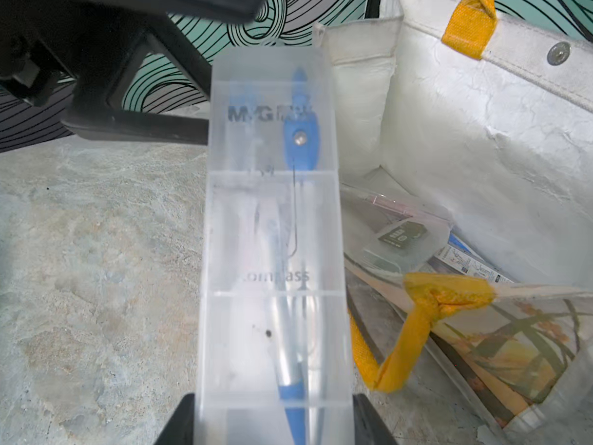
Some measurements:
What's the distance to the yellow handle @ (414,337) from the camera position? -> Seen from the camera, the yellow handle @ (414,337) lies at a depth of 17.6 cm.
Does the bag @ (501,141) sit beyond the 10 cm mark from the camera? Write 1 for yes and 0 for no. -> 1
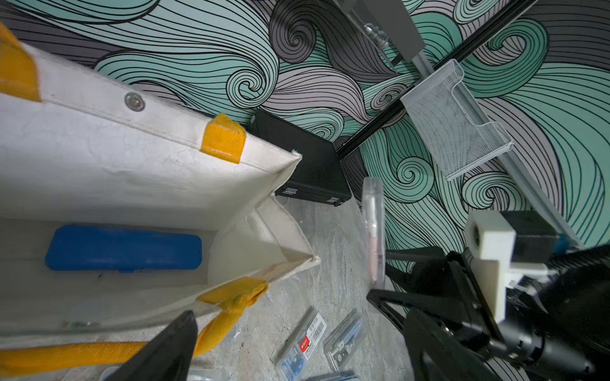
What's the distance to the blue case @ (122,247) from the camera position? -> Seen from the camera, the blue case @ (122,247) lies at a depth of 26.3 cm.
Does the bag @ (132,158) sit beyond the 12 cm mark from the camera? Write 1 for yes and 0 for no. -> 1
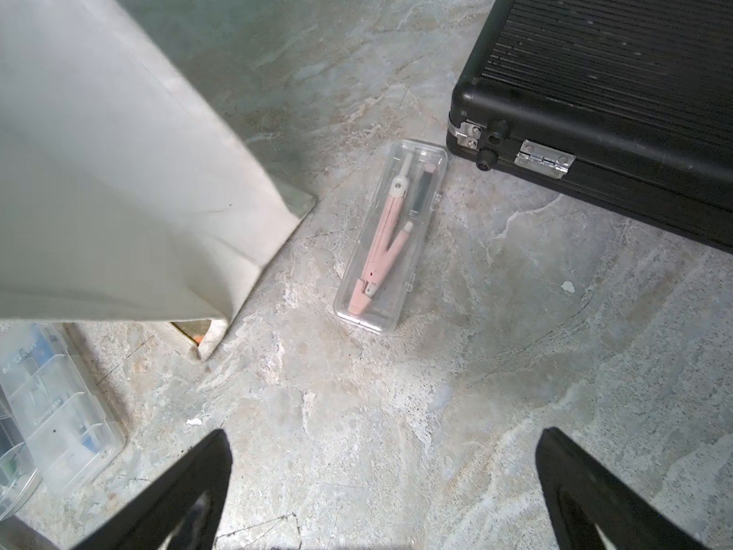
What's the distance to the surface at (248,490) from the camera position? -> Seen from the camera, the surface at (248,490) lies at a depth of 20.6 cm.
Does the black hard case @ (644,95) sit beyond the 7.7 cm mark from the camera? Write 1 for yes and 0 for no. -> 1
